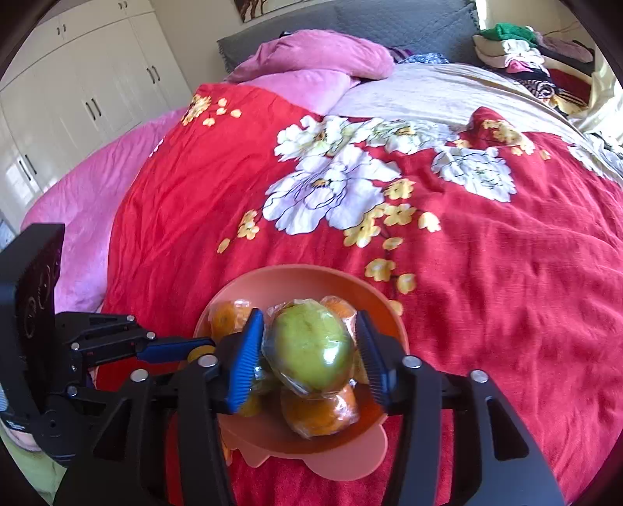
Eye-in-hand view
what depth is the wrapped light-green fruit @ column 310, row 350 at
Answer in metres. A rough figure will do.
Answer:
0.10 m
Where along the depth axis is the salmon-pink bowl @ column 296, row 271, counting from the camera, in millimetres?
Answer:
176 mm
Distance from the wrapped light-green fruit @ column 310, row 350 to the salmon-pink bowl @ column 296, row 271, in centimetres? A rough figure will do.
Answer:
8 cm
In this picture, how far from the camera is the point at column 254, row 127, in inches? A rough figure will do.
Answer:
13 in
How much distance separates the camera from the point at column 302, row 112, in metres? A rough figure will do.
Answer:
0.39 m
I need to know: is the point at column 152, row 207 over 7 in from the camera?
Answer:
Yes
